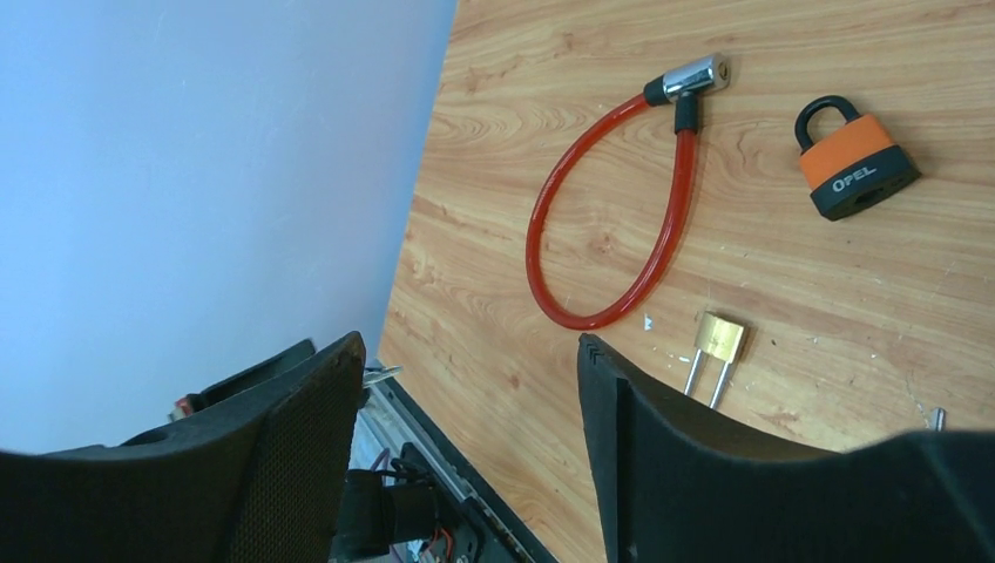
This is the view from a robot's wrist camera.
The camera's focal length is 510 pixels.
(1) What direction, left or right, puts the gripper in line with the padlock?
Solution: right
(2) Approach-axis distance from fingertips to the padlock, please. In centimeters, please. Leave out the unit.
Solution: 13.6
